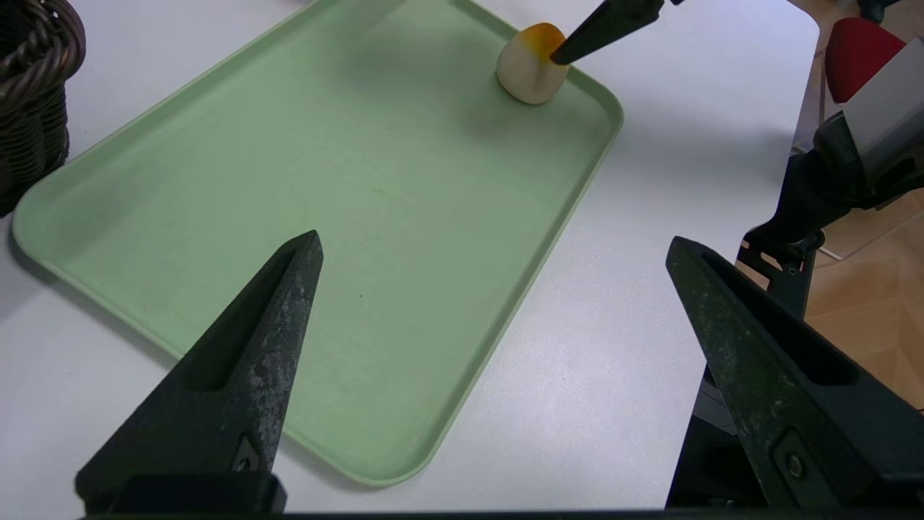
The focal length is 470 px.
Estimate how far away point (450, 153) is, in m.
0.355
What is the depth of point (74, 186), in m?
0.273
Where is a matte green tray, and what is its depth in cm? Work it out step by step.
Position in the image: (351, 134)
Opposite edges: (188, 85), (515, 308)
Size in pixels = √((515 − 188)² + (308 − 85)²) = 396 px
True size ≈ 27.1 cm
Distance from the camera = focal length × true size / size in pixels = 470 × 27.1 / 396 = 32.2 cm
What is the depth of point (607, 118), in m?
0.418
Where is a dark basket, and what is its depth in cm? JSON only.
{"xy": [43, 38], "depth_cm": 20.3}
